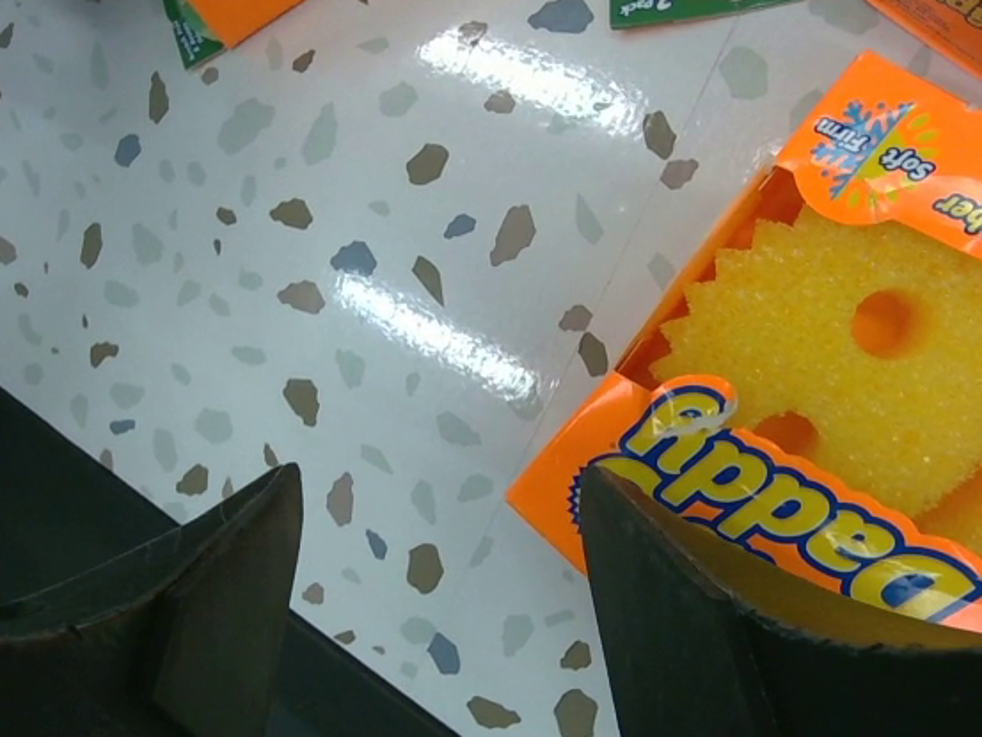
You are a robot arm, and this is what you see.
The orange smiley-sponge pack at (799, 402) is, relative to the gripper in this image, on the right.
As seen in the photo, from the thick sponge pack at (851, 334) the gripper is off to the left.
